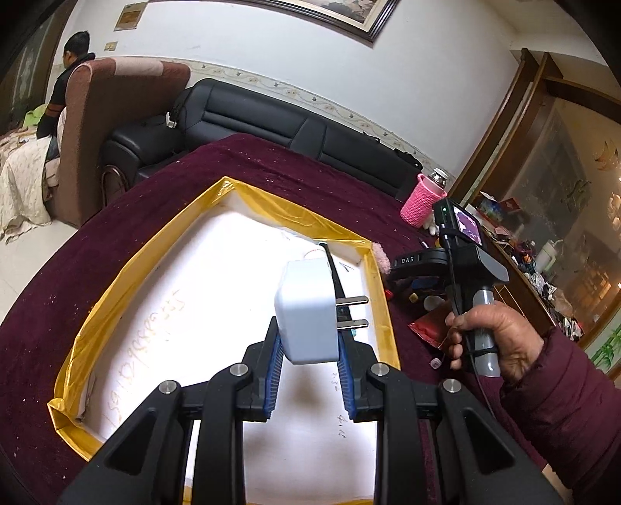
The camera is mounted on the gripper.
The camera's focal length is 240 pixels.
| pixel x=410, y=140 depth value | 1602 mm |
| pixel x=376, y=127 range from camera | 1555 mm |
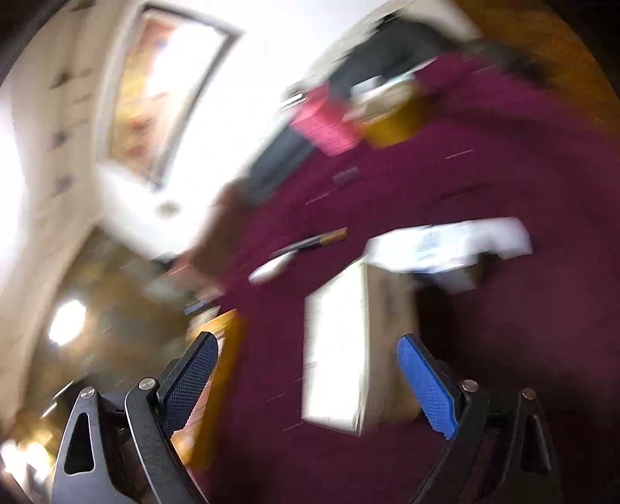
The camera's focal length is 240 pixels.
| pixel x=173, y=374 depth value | 74 mm |
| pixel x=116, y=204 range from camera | 2448 mm |
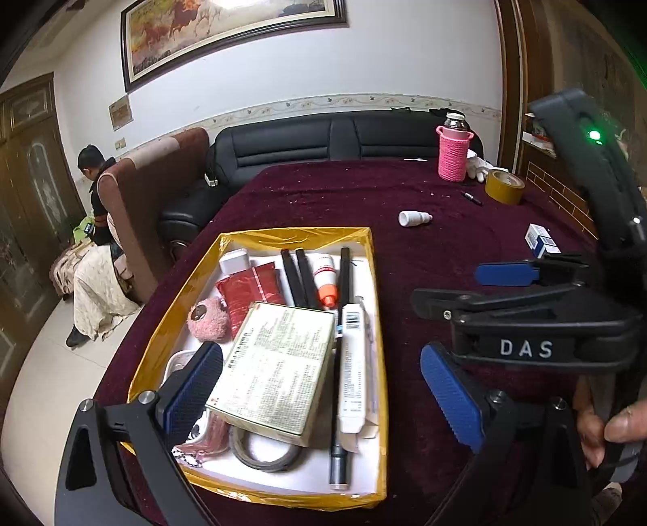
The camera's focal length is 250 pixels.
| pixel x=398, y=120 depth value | 1335 mm |
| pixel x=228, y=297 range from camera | 273 mm |
